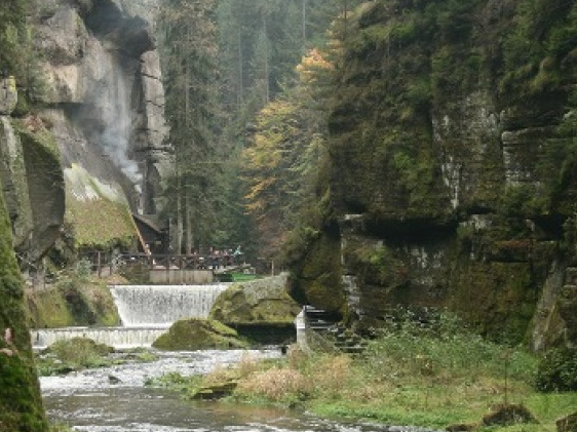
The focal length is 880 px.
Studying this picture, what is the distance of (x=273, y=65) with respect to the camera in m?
74.2

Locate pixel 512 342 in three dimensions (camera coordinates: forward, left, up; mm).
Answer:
(20663, -5252, -2961)

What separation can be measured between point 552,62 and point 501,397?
8286 millimetres

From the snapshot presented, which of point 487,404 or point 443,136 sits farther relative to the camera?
point 443,136

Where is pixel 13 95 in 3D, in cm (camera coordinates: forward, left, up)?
(3455, 1066, 464)

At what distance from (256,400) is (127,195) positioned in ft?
136

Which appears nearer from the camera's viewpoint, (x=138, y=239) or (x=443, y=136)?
(x=443, y=136)

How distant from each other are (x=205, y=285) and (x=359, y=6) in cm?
1823

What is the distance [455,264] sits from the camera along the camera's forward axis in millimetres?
23828

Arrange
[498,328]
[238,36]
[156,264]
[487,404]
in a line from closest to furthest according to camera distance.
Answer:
[487,404] < [498,328] < [156,264] < [238,36]

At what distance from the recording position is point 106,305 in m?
39.3

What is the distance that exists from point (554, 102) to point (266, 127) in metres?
42.9

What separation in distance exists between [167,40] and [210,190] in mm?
9776

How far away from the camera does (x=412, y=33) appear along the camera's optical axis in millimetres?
26090

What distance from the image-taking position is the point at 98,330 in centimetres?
3211

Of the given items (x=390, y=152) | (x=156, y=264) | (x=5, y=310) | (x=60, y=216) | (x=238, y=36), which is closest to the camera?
(x=5, y=310)

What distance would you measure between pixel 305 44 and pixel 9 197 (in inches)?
1636

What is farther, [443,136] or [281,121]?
[281,121]

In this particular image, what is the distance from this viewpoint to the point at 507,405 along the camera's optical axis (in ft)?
47.1

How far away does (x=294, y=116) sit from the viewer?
60852 mm

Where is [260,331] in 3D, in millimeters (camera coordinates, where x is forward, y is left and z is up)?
(33529, 1079, -4429)

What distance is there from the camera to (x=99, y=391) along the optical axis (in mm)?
20738

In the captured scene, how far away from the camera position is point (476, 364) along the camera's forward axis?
1871 centimetres
